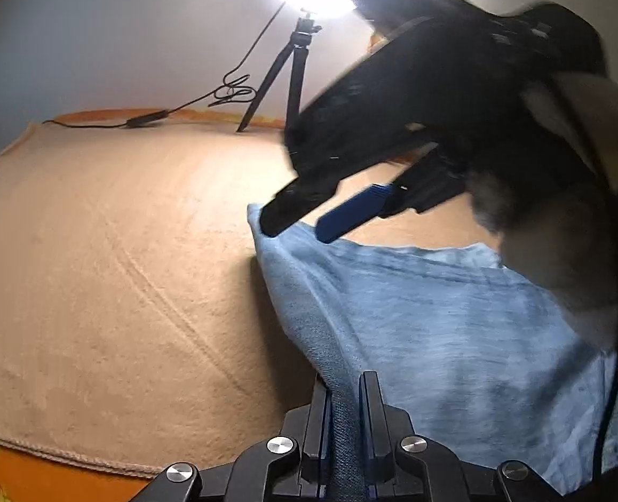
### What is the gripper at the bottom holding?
Light blue denim-like cloth

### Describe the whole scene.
A light blue denim-like cloth lies on a tan blanket, with black gripper jaws at the bottom closed around part of it. A second dark gripper with a blue-tipped finger reaches in from the upper right, near the cloth's raised corner. In the background, a bright lamp stands on a black tripod beside a dark cable.

### What's the depth to the beige blanket at column 86, row 273?
Roughly 197 mm

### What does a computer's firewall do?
Blocks unwanted network traffic

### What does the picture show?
Two black grippers are working with a light blue cloth on a tan blanket, with a lit lamp on a tripod behind.

